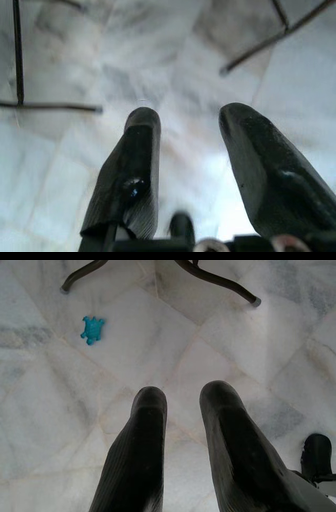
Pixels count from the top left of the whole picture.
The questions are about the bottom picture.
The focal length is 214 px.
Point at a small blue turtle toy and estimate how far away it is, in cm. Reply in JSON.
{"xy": [92, 329], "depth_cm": 68.6}
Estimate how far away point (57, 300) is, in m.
0.728
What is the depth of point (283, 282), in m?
0.655
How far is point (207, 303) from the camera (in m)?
0.671
